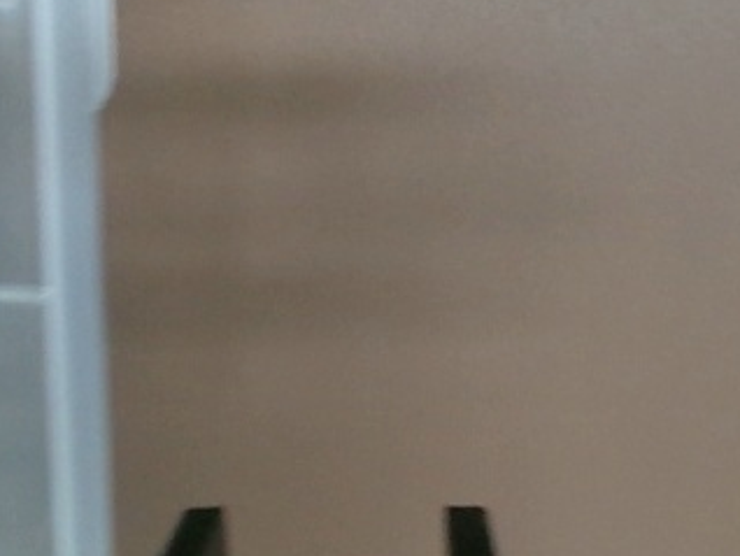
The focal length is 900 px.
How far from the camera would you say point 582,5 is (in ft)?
1.19

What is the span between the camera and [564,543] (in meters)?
0.44

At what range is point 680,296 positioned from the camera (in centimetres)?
39.7

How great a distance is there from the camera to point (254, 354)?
1.374 ft

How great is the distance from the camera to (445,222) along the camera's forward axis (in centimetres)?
39.4

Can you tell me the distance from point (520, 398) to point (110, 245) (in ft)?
0.65

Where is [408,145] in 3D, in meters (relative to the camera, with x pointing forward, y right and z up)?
(0.385, 0.017, 0.057)

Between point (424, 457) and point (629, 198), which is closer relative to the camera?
point (629, 198)

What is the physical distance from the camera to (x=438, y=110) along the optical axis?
0.38 metres

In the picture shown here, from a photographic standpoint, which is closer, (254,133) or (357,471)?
(254,133)

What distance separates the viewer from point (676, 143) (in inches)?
14.84

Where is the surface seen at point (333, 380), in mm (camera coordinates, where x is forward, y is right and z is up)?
(421, -16, -47)

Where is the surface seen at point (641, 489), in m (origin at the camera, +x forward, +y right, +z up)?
(0.427, 0.128, -0.100)

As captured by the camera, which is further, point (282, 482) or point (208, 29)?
point (282, 482)

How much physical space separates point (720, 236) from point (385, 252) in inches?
5.78

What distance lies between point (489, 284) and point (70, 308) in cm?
19.9

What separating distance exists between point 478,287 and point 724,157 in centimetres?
12.0

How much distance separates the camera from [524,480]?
0.43 metres

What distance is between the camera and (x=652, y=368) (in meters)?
0.41

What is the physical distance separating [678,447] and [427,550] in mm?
130
